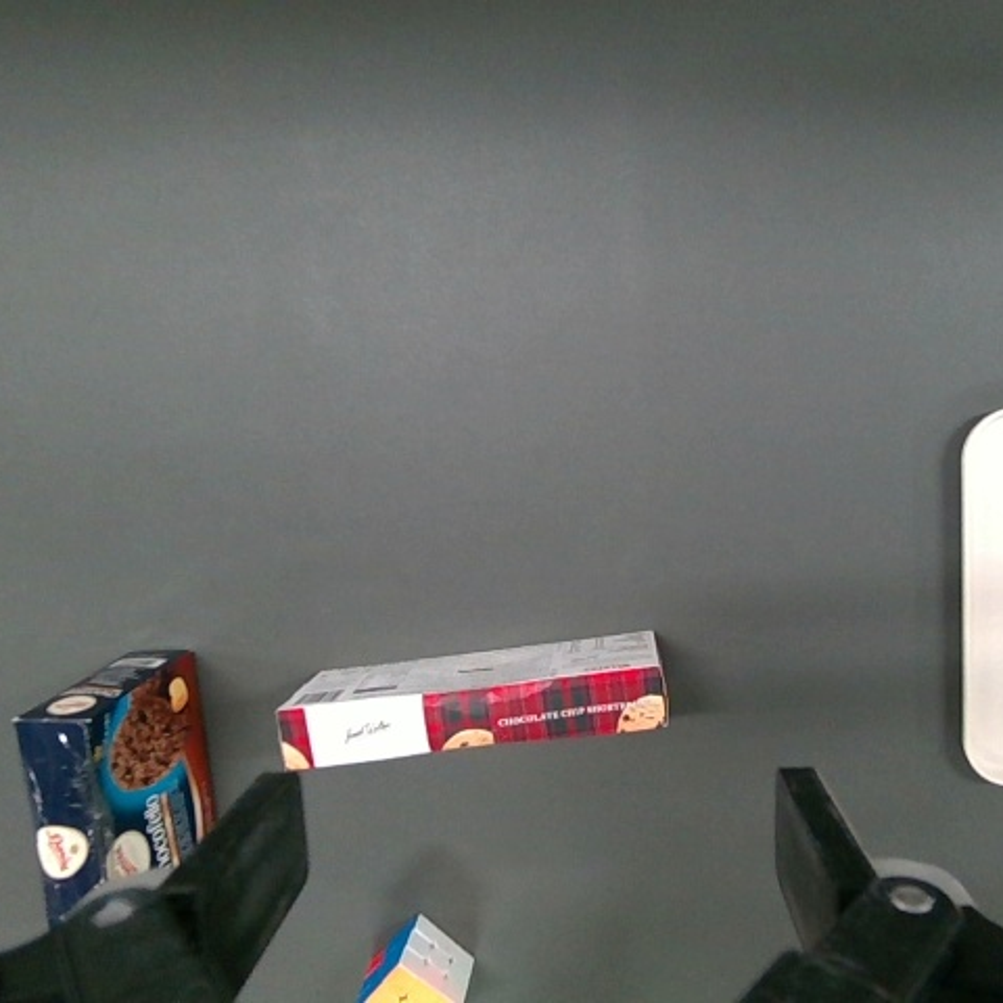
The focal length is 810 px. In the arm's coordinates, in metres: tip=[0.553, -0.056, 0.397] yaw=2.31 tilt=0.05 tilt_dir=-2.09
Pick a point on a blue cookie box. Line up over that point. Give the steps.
Blue cookie box: pixel (105, 782)
Where the gripper would land: (581, 519)
Error right in the image ≈ -0.282 m
Error up in the image ≈ -0.140 m
Image right, in the arm's axes = (cos(yaw), sin(yaw)) = (cos(2.31), sin(2.31)) = (-0.674, 0.739)
Image up, in the arm's axes = (-sin(yaw), cos(yaw)) = (-0.739, -0.674)
Move = error right * image right + error up * image up = -0.282 * (-0.674, 0.739) + (-0.140) * (-0.739, -0.674) = (0.294, -0.114) m
Target = tip + move = (0.553, -0.056) + (0.294, -0.114) = (0.847, -0.170) m
Length of the move = sqrt(0.294^2 + (-0.114)^2) = 0.315 m
Lined up to begin with (within 0.02 m)? 0.315 >= 0.02, so no
